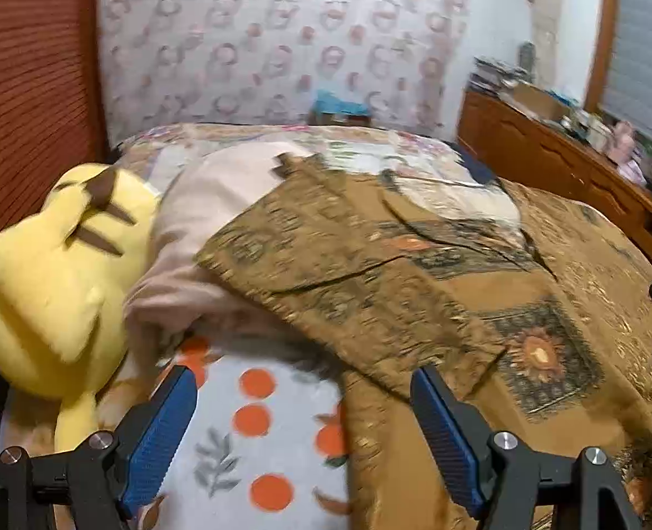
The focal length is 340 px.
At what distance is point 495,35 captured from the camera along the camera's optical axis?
1.753m

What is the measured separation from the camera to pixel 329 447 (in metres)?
0.160

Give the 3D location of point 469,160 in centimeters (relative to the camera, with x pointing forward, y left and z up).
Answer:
(137.1, -63.3, 46.1)

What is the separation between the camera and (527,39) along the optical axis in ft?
5.713

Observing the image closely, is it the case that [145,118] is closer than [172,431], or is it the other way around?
[172,431]

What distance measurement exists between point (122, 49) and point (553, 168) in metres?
2.412

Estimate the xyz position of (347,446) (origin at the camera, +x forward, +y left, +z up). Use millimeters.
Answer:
(160, -12, -93)

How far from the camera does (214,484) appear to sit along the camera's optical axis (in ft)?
0.448

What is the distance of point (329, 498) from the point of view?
0.138m

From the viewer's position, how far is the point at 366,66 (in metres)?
1.839

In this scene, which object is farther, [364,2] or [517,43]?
[517,43]

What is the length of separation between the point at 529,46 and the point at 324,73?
57.72 inches

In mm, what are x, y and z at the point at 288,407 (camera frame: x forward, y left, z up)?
(176, 20, -78)

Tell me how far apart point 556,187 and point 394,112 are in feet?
3.660

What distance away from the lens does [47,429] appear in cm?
30.0

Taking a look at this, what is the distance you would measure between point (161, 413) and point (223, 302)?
0.375 ft

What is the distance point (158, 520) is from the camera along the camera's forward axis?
0.378 ft

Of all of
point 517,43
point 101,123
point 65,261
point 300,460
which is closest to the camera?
point 300,460

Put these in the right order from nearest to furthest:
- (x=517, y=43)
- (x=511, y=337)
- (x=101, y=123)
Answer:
1. (x=511, y=337)
2. (x=101, y=123)
3. (x=517, y=43)

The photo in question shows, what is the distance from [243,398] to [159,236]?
143 mm

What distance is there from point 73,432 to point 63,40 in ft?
3.204

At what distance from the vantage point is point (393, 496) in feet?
0.440

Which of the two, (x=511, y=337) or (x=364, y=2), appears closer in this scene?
(x=511, y=337)
